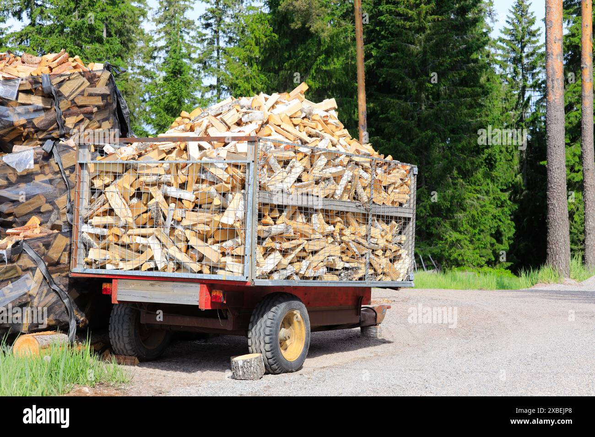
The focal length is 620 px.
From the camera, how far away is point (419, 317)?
1102 centimetres

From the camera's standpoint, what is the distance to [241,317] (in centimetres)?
686

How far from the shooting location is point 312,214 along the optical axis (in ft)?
23.0

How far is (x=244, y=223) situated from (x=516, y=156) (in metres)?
33.1

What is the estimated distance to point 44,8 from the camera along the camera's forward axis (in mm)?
27281

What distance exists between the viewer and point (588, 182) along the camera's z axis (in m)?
20.4

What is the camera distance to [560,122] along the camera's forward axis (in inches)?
676

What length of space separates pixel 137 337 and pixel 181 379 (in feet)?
3.77

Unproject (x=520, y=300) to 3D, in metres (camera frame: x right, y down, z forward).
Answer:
(4.59, 1.69, 12.85)

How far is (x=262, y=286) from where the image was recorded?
6.77 m

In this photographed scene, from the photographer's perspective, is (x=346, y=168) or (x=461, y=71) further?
(x=461, y=71)

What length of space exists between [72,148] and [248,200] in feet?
10.2

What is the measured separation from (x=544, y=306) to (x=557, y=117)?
7.39 metres

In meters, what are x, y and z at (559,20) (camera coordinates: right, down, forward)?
(7.04, -5.34, 16.80)

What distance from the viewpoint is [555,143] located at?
17.2 m

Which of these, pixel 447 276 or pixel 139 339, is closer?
pixel 139 339

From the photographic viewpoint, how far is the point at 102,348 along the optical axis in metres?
7.73

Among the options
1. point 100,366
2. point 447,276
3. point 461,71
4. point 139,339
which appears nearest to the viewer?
point 100,366

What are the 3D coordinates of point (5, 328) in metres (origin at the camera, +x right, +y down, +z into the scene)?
(-3.21, 1.21, 6.85)

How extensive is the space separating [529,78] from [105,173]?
39.9 m

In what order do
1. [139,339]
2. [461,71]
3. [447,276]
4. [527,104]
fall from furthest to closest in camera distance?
[527,104]
[461,71]
[447,276]
[139,339]

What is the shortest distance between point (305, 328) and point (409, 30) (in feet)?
68.8

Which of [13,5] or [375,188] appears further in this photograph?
[13,5]
